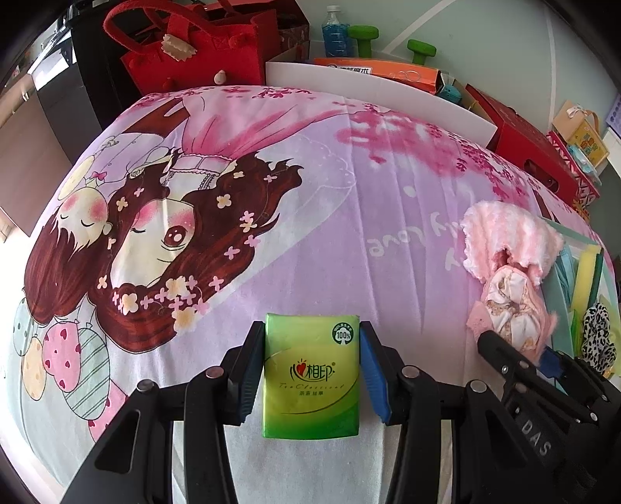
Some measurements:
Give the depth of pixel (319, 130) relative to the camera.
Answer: around 22.9 centimetres
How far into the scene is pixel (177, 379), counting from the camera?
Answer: around 11.5 centimetres
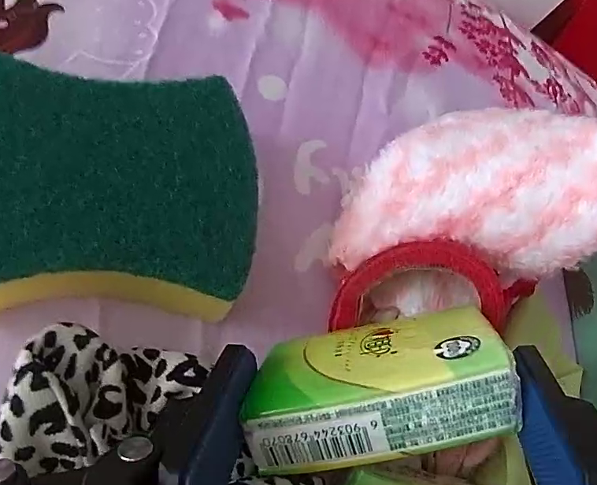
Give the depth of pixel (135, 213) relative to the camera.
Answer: around 12.4 centimetres
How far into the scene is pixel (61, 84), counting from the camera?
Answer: around 12.6 centimetres
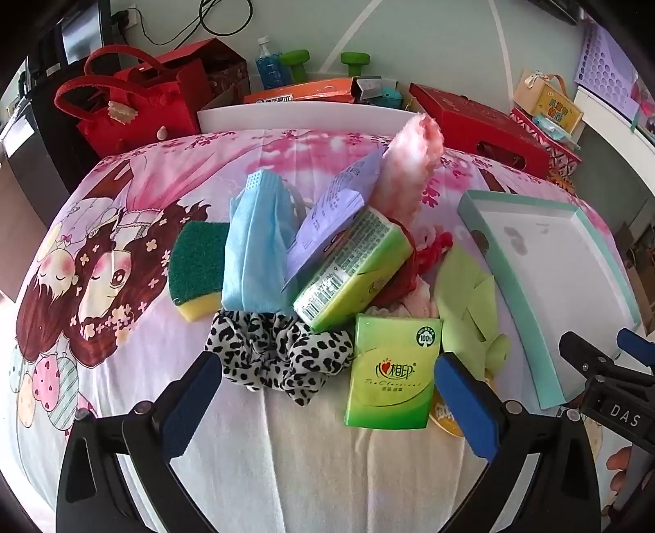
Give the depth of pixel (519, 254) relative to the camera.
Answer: around 21.7 centimetres
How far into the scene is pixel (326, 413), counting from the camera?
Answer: around 13.8 centimetres
